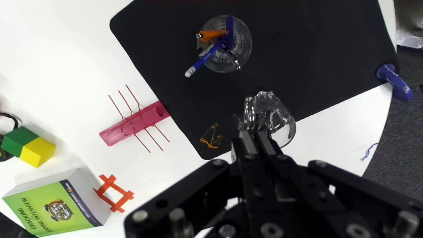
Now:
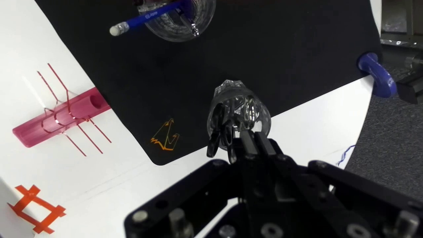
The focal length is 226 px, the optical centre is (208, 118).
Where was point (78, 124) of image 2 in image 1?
[145, 128]
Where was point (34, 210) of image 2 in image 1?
[111, 194]
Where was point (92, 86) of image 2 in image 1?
[157, 100]
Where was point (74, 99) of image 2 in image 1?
[143, 109]
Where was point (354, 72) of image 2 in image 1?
[372, 81]
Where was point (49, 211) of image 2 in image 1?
[122, 195]
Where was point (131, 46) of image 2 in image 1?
[185, 69]
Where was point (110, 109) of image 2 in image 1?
[169, 117]
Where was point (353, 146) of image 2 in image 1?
[376, 144]
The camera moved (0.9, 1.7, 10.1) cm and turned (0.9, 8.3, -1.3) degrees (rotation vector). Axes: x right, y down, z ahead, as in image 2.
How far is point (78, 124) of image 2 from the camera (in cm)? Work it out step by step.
Match in image 1: (145, 128)
Lens distortion: small
With the camera's turn undone = (145, 128) rotated by (-0.9, -8.3, 1.3) degrees = (108, 130)
Disparity in x = 108 - 78 = 30 px
Pixels from centre = 108 - 208 = -100 px
Depth = (focal length * move right - pixels from centre * move ahead) / disparity = (226 * 0.9 - (-100) * 10.1) / 30 = (203.4 - (-1010)) / 30 = 1213.4 / 30 = 40.4 cm
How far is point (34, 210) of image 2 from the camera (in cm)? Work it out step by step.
Match in image 1: (111, 194)
Lens distortion: small
With the camera's turn undone = (111, 194) rotated by (-0.9, -8.3, 1.3) degrees = (67, 201)
Disparity in x = 67 - 34 = 33 px
Pixels from centre = 67 - 208 = -141 px
Depth = (focal length * move right - pixels from centre * move ahead) / disparity = (226 * 0.9 - (-141) * 10.1) / 33 = (203.4 - (-1424.1)) / 33 = 1627.5 / 33 = 49.3 cm
